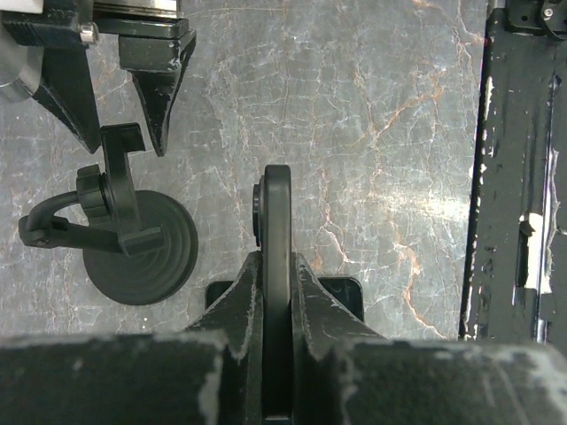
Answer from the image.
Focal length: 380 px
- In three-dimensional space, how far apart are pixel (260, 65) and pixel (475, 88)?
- 8.7 in
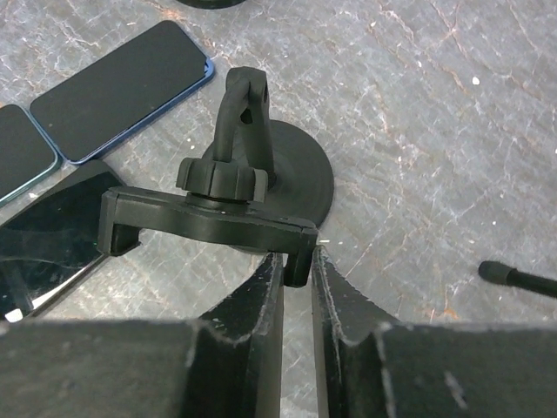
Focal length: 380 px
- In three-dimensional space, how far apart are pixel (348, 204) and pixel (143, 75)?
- 8.2 in
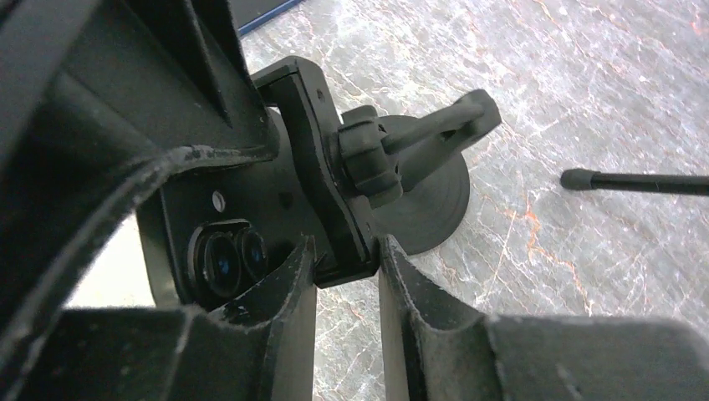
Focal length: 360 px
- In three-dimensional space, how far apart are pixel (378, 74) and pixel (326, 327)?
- 8.6 in
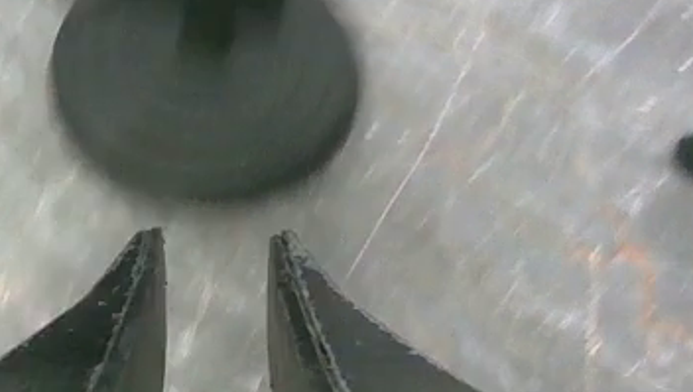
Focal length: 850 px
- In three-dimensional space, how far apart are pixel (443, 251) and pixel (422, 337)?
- 1.3 in
